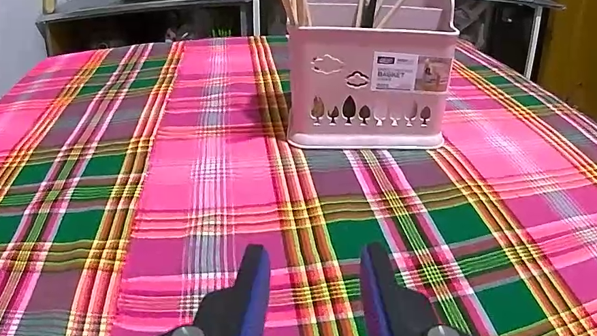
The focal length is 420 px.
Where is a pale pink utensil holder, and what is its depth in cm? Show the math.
Position in the image: (365, 87)
Edge pixels: (289, 62), (451, 66)
Span in pixels = sqrt((451 - 289)^2 + (66 - 62)^2) = 162 px
Real span: about 13.7 cm
Distance from the camera = focal length * real span / span in pixels = 420 * 13.7 / 162 = 35.5 cm
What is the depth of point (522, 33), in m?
1.456
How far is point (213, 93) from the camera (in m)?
0.478
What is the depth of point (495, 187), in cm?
31.9
